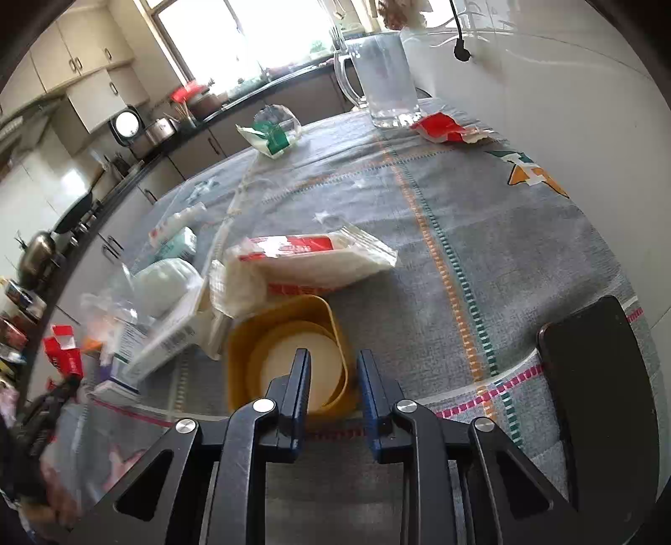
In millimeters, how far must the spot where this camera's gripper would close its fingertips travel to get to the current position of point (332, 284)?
46

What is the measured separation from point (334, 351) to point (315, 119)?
4.583 feet

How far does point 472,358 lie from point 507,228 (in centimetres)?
10.5

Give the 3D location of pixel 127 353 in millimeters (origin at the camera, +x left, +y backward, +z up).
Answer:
(192, -181, -60)

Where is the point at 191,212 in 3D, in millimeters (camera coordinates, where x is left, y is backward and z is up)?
(201, -320, 111)

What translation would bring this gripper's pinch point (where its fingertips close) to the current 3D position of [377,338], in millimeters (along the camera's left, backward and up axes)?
(-25, -14, 9)

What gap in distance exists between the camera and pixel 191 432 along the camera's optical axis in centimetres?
6.1

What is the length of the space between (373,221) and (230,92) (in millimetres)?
1982

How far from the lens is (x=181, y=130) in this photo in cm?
115.7

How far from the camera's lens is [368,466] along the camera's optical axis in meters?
0.100

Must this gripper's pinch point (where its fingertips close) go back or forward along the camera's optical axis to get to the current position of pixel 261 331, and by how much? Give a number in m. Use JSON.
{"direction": "forward", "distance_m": 0.021}

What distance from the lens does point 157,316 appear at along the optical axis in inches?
7.66

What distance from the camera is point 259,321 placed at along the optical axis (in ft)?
0.482

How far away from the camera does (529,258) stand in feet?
0.436

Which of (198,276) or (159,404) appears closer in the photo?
(159,404)

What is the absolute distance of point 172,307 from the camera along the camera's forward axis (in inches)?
7.39

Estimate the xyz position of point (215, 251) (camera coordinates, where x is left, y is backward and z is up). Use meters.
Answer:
(0.126, -0.260, 0.041)

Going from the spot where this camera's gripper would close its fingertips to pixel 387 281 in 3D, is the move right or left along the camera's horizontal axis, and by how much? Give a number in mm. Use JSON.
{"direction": "right", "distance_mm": 36}

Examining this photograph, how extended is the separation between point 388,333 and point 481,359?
0.178ft

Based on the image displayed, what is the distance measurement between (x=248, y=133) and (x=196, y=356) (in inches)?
16.11

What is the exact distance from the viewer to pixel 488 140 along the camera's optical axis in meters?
0.227

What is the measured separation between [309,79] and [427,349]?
1411 millimetres

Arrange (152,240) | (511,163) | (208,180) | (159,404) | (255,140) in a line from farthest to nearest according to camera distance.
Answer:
1. (208,180)
2. (255,140)
3. (152,240)
4. (511,163)
5. (159,404)

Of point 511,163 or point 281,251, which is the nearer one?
point 281,251

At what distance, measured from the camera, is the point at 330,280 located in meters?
0.150

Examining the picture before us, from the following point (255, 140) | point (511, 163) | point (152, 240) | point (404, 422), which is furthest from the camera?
point (255, 140)

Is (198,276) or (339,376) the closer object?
(339,376)
